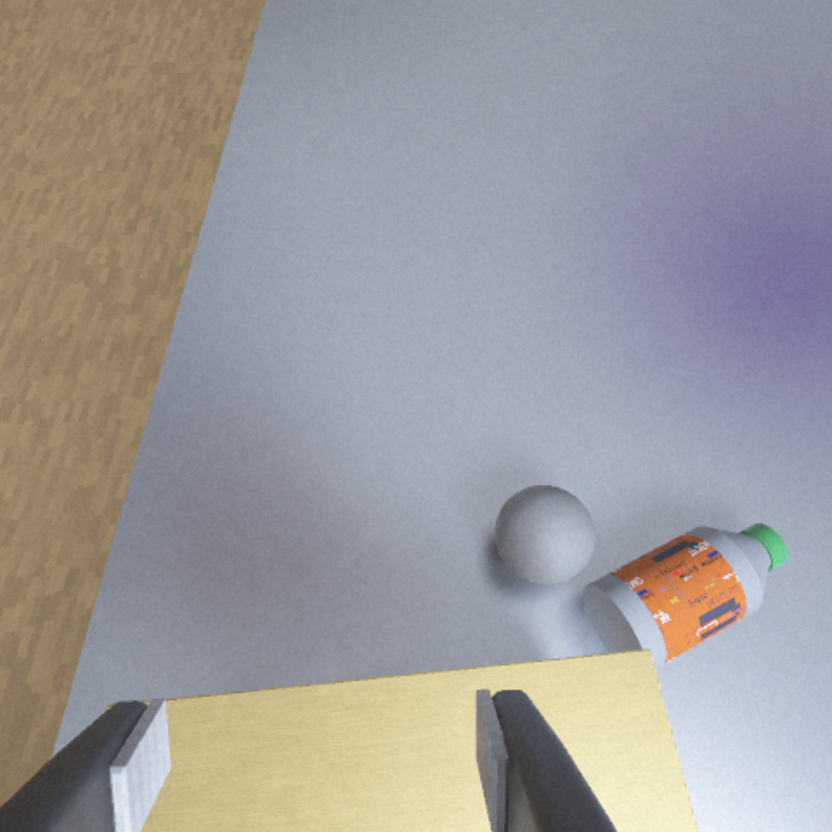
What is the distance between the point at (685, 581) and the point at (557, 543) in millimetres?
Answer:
Around 80 mm
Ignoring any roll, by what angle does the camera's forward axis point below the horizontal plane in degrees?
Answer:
Around 63°
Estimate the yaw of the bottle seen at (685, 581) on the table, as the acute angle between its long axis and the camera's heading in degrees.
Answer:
Around 60°
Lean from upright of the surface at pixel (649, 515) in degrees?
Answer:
Around 90°
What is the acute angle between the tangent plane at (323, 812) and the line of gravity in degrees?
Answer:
Around 90°
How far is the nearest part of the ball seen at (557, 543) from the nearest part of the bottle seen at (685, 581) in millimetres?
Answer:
Around 9 mm
